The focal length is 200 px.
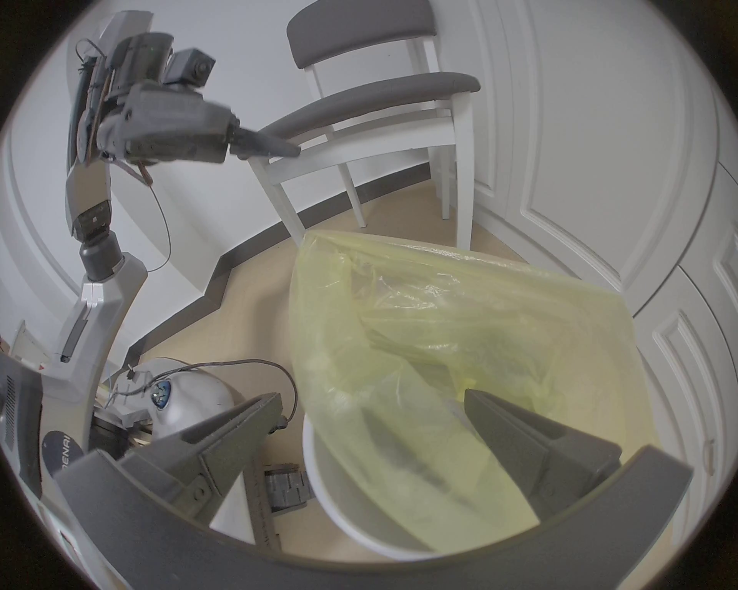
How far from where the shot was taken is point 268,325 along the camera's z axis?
23.44 inches

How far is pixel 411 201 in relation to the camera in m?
0.828

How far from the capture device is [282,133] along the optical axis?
0.714ft

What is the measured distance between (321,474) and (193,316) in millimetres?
962

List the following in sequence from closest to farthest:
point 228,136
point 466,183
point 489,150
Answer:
point 228,136, point 466,183, point 489,150

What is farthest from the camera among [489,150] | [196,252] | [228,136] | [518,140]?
[196,252]

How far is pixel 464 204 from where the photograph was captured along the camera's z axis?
282 mm

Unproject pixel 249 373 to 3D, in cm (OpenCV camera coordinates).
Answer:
(-34.4, 22.4, 49.7)

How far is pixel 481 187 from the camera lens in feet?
1.646

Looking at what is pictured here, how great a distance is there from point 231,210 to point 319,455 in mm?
1003

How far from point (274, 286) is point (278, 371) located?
1.172 feet

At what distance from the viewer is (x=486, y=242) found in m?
0.561

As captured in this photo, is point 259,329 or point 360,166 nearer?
point 259,329

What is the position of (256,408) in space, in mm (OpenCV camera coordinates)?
(-47, 47, 70)

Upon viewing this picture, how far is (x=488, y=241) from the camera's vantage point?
558mm

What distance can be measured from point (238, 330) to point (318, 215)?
639 mm

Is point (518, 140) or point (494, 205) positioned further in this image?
point (494, 205)

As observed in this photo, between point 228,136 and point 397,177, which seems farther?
point 397,177

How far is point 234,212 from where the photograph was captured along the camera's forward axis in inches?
30.24

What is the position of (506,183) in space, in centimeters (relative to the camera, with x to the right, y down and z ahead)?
(35.1, -28.9, 40.4)

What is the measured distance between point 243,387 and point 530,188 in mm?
889

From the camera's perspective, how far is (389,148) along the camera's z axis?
239 mm

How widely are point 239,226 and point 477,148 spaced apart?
1.001m
